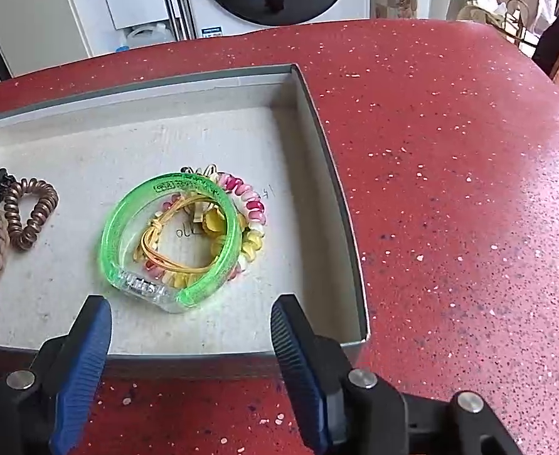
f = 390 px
Measure the straight-line distance from point x=91, y=282 to point x=380, y=179.
(A) 124 millimeters
(B) 185 millimeters

(B)

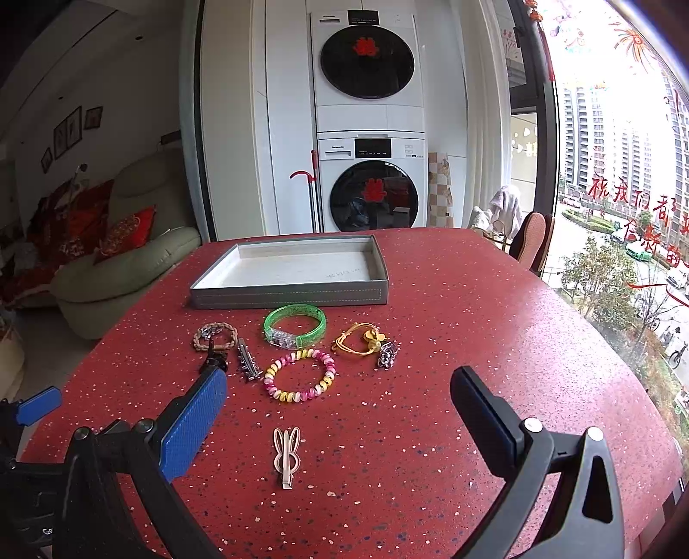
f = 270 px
Measure the straight-line distance from point x=310, y=471 to point x=333, y=509.
(A) 36 millimeters
(B) 77 millimeters

(A)

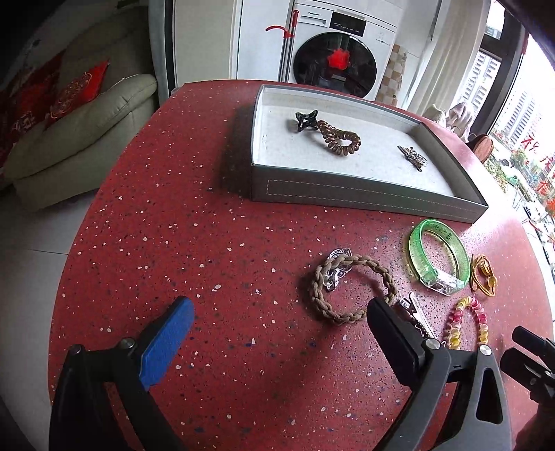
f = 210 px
Measure the straight-line distance from point x=308, y=98 to point x=423, y=258.
(A) 270 millimeters
(B) 138 millimeters

(A)

